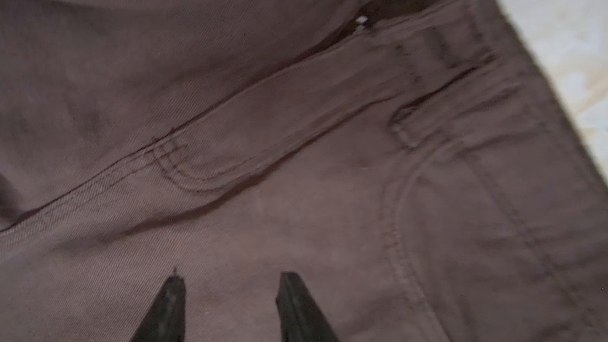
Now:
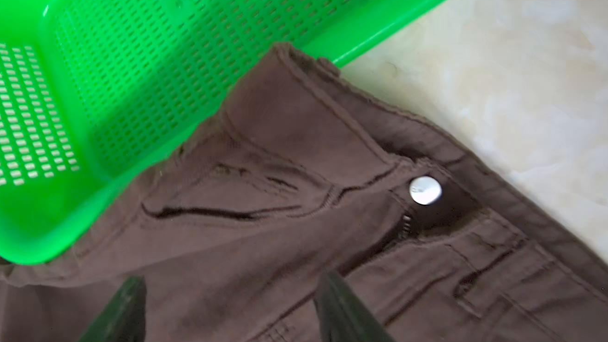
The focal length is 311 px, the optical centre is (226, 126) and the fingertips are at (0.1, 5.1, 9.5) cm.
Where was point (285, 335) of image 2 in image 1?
[172, 154]
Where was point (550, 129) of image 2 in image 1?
out of view
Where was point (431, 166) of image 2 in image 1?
out of view
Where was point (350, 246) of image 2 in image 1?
[281, 50]
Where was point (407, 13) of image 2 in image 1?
out of view
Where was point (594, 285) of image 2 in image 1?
[549, 120]
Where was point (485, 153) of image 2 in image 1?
out of view
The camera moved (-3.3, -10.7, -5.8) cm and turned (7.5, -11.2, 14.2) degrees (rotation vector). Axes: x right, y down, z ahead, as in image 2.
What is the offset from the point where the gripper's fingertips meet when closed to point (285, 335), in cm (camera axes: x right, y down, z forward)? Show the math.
Same point in image 1: (172, 154)
Lens distortion: small, but non-square pixels can throw off triangulation
Estimated depth ≈ 23.4 cm
Right of the camera ≈ 4.4 cm
Down from the camera ≈ 14.7 cm
Offset = (right, down, depth) - fingertips = (4.4, 14.7, 23.4) - (0.1, 5.1, 9.5) = (4.3, 9.6, 13.9) cm
Between the fingers? no
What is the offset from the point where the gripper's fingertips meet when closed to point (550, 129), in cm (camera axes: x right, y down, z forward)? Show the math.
Same point in image 1: out of view, so can't triangulate
Estimated depth ≈ 18.5 cm
Right of the camera = (x - centre x) × depth / focal length = (550 - 226) × 18.5 / 311 = 19.3 cm
Down from the camera = (y - centre y) × depth / focal length = (129 - 126) × 18.5 / 311 = 0.2 cm
Offset = (right, down, depth) - fingertips = (19.3, 0.2, 18.5) - (0.1, 5.1, 9.5) = (19.2, -4.9, 9.0) cm
Between the fingers? no
